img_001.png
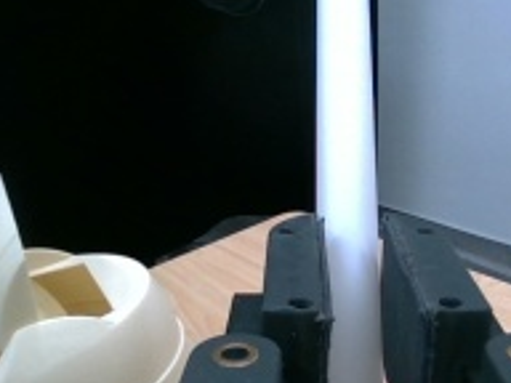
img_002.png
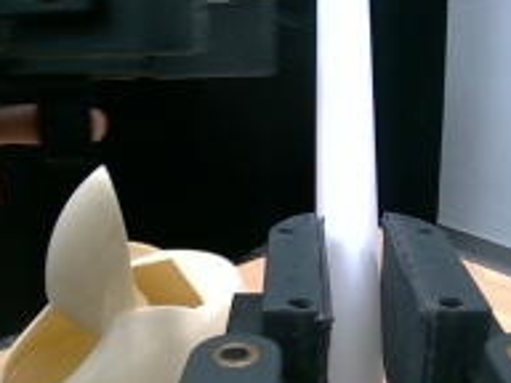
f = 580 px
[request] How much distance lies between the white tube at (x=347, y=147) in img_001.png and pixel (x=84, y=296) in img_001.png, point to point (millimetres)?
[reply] 252
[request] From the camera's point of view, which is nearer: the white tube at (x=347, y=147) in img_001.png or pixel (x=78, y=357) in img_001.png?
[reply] white tube at (x=347, y=147) in img_001.png
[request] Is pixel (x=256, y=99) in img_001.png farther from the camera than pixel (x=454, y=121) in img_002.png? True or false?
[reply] false
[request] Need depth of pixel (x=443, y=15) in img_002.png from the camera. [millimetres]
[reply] 1588
